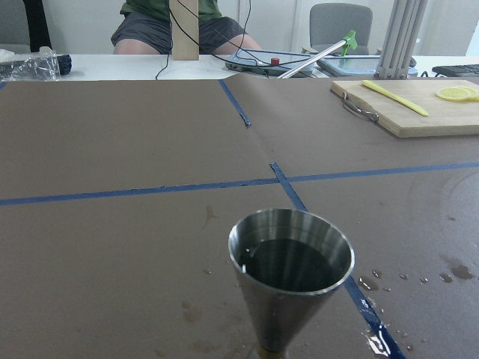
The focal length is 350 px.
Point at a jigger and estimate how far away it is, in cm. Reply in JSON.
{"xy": [292, 258], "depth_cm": 15.6}
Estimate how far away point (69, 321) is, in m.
0.23
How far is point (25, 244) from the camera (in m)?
0.29
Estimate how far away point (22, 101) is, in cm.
56.5
